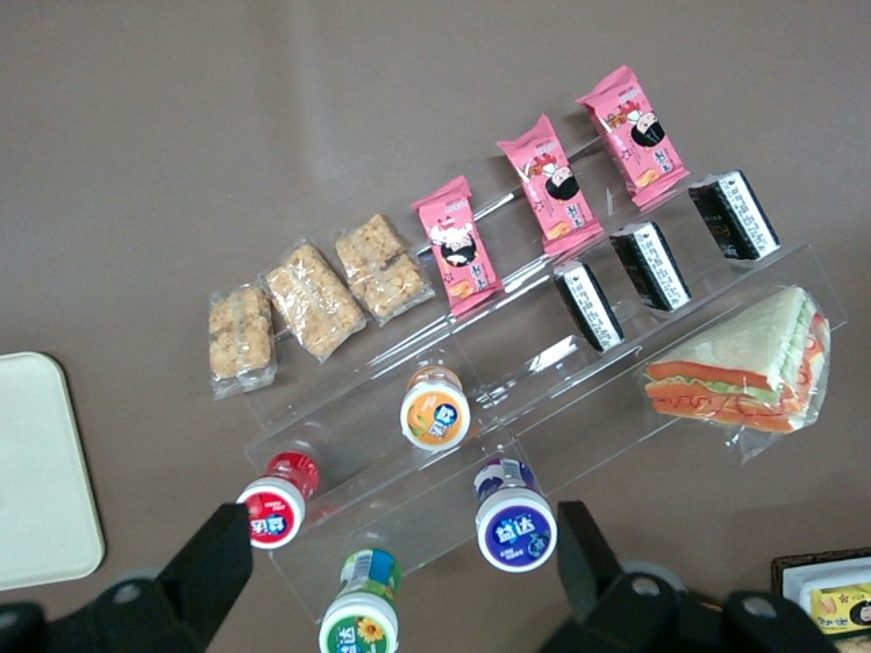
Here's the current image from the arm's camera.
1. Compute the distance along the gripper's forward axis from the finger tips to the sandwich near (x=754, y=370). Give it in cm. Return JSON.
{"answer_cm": 17.7}
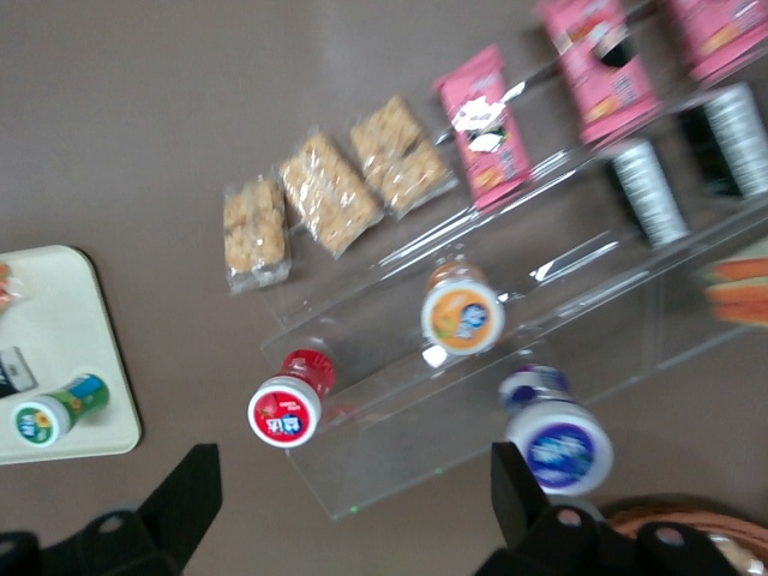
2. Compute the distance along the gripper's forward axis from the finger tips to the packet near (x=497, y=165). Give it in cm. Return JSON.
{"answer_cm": 26.4}
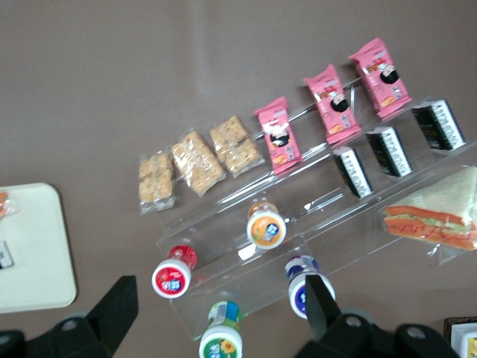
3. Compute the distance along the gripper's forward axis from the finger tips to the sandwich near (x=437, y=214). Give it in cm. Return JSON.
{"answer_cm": 18.2}
